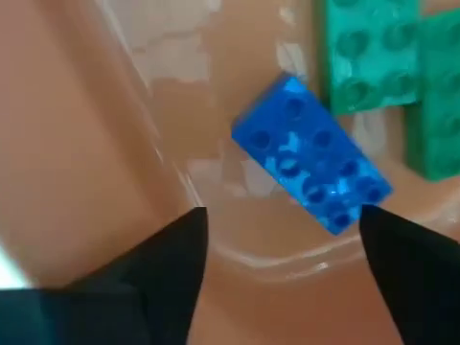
> To keep the blue block @ (287, 132) from colliding with the green block @ (368, 54), which sideways direction in the image should it not be moved, left or right?
right
> Quick one: tapping the green block @ (368, 54) to move it nearer the blue block @ (287, 132). left or right side, as seen in the image?
right
